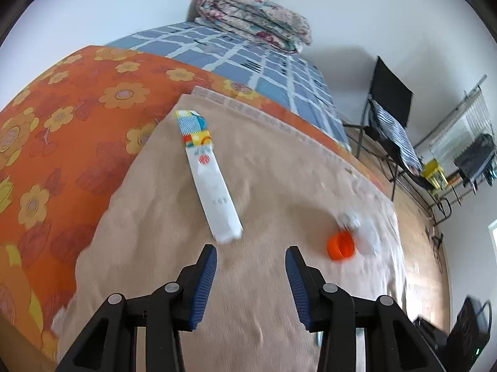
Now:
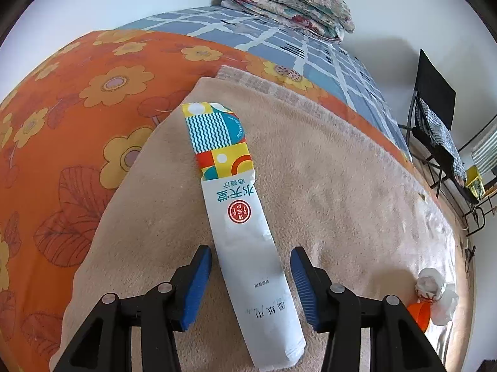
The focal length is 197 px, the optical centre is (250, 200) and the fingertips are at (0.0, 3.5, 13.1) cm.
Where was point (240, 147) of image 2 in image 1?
[205, 133]
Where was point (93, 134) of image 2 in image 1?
[117, 125]
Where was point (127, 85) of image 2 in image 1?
[133, 97]
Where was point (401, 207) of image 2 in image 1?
[320, 172]
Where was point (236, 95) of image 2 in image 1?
[204, 105]
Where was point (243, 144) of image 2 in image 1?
[207, 131]
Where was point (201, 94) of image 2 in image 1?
[183, 105]
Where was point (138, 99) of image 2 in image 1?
[142, 106]
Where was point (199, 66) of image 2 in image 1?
[179, 85]
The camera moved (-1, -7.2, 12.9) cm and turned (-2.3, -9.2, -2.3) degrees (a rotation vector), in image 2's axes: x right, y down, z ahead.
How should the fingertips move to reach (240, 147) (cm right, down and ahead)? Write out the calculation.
In image 1: (205, 133)
Lens distortion: too large to triangulate
Depth by eye ≈ 14.0 cm
Right of the camera = (x − centre x) × depth ÷ focal length = (240 − 250) × 14.0 ÷ 197 = -0.7 cm
Down from the camera = (y − centre y) × depth ÷ focal length = (147 − 200) × 14.0 ÷ 197 = -3.8 cm
Offset = (right, down, depth) − fingertips = (-0.7, -3.8, 14.0) − (0.0, 3.5, 13.1) = (-0.7, -7.3, 0.9) cm
Is that point where the fingertips would close? no
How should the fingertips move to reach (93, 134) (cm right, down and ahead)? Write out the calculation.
In image 1: (117, 125)
Lens distortion: significant, but it mostly cancels in the depth
Without the rotation = (117, 125) rotated by (2.3, 9.2, 2.3) degrees = (160, 118)
Shift in x = 160 − 93 = 67 px
Pixels from centre = 160 − 250 = -90 px
Depth = (focal length × move right − pixels from centre × move ahead) ÷ shift = (197 × (-1) − (-90) × 12.9) ÷ 67 = (-197 − (-1161)) ÷ 67 = 964 ÷ 67 = 14.4 cm
Right of the camera ≈ -16.0 cm
Down from the camera ≈ -6.8 cm
Offset = (right, down, depth) − fingertips = (-16.0, -6.8, 14.4) − (0.0, 3.5, 13.1) = (-16.0, -10.3, 1.3) cm
Is that point where the fingertips would close? no
